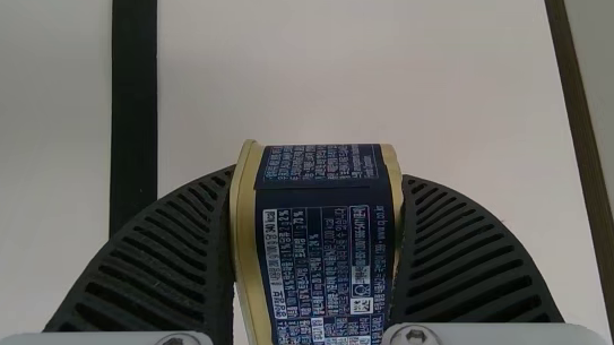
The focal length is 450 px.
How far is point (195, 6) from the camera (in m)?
0.27
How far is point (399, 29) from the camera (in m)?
0.31
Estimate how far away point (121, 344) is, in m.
0.06
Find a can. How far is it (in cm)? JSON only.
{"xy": [314, 207], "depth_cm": 11.1}
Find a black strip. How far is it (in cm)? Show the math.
Location: (133, 124)
Edge pixels: (112, 74), (155, 74)
Apparent span = 155 - 112 = 43 px
Actual span ≈ 2.3 cm
Depth = focal length × actual span / apparent span = 450 × 2.3 / 43 = 24.1 cm
